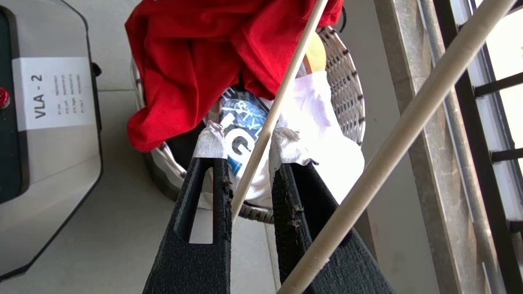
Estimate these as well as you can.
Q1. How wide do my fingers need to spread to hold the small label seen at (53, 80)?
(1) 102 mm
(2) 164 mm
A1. (1) 102 mm

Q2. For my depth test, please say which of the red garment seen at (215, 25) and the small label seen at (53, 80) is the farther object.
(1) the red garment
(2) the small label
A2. (2) the small label

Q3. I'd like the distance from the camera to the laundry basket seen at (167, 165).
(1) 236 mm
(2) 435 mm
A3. (2) 435 mm

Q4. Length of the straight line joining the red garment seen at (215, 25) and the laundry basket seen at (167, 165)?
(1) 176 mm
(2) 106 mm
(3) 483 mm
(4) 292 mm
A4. (1) 176 mm

